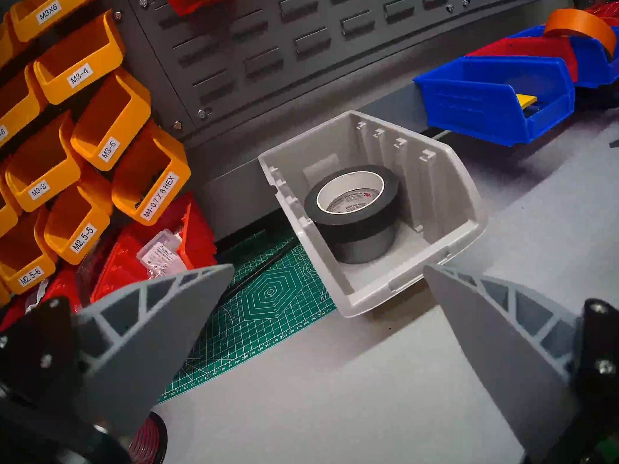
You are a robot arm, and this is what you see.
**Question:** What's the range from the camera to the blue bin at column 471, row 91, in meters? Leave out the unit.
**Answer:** 0.333

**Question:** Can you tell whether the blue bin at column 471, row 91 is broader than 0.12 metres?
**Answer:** Yes

